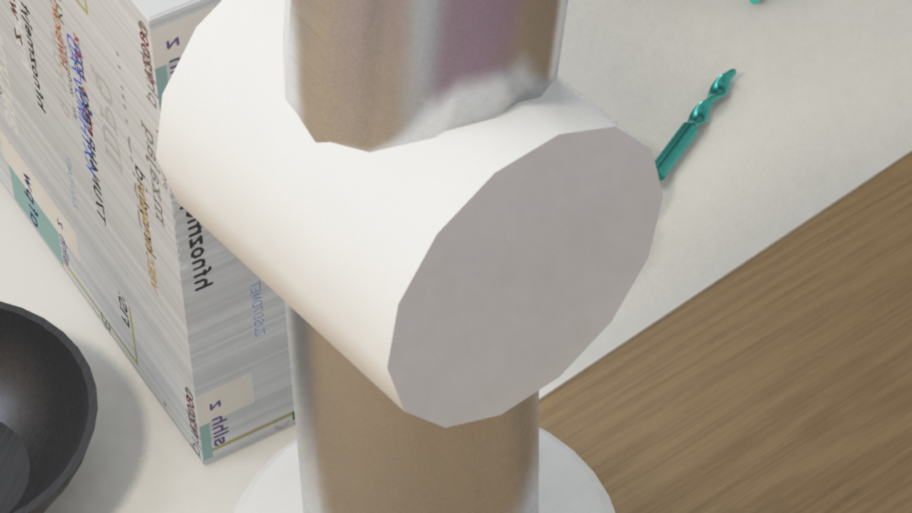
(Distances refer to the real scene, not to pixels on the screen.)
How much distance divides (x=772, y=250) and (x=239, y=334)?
218 millimetres

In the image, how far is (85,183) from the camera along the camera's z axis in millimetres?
1013

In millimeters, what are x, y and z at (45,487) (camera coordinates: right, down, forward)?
(-140, 79, 1002)

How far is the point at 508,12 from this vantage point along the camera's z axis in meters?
0.76

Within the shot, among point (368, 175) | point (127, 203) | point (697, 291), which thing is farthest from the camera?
point (697, 291)

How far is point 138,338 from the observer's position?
3.386 ft

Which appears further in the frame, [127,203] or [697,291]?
[697,291]

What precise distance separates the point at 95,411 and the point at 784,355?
24.7cm

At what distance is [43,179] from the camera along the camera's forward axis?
1062 mm

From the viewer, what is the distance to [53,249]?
1091mm

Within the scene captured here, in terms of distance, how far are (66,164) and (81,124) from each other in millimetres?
41

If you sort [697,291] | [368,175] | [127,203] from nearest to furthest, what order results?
[368,175] → [127,203] → [697,291]

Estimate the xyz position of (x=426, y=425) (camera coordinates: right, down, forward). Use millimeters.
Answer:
(-9, 49, 855)

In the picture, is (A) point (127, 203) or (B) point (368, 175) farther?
(A) point (127, 203)

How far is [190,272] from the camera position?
0.95 metres

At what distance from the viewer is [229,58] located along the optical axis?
2.671 ft

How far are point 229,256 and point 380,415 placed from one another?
0.13m

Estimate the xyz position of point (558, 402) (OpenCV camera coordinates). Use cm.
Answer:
(3.6, 5.1, 104.1)

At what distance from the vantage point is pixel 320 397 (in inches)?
33.96

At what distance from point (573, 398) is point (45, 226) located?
0.21m

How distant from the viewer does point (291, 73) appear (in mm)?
793

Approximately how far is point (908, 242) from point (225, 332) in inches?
10.60
